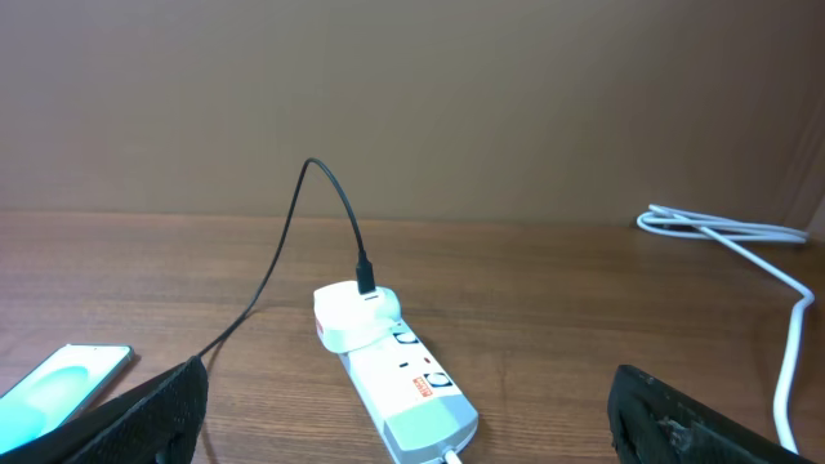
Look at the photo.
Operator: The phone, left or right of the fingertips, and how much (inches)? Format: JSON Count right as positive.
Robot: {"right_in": -10.8}
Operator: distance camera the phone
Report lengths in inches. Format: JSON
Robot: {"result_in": 12.9}
